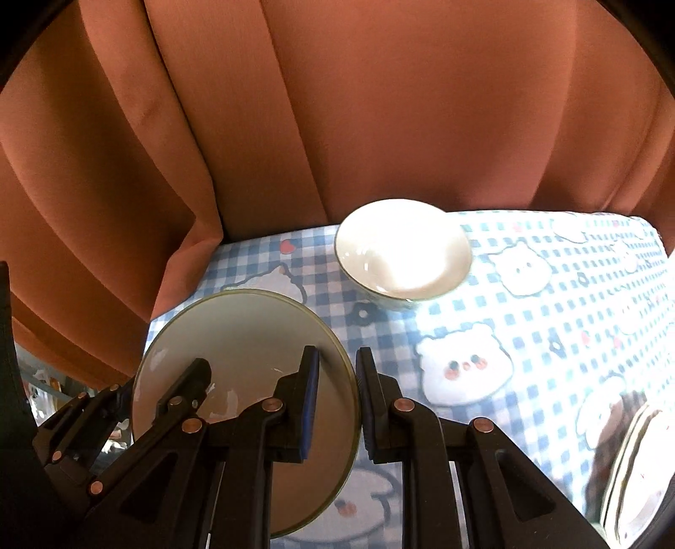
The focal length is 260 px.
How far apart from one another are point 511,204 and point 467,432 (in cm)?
39.9

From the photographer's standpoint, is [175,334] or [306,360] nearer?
[306,360]

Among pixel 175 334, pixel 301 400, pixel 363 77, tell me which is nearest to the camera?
pixel 301 400

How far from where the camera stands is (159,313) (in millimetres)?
285

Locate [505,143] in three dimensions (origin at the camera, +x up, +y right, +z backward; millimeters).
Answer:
(185, 215, -238)

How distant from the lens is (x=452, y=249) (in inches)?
9.06

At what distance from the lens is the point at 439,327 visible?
0.804 ft

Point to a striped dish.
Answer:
[637, 464]

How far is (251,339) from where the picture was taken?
14.8 cm

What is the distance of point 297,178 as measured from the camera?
0.267 m

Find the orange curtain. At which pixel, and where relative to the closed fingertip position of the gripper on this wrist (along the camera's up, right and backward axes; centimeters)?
[379, 104], offset (21.7, 4.2, -7.5)

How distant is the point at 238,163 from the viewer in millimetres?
225

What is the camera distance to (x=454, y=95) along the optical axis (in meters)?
0.191

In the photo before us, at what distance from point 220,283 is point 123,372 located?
1.681 ft

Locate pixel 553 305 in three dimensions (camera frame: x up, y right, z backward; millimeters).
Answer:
(-20, 270, -237)

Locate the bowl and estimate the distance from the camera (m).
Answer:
(403, 248), 0.268 m

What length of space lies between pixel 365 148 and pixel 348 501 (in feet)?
1.116

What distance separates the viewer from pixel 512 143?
236 millimetres

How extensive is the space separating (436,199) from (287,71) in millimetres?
251

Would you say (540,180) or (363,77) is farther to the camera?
(540,180)
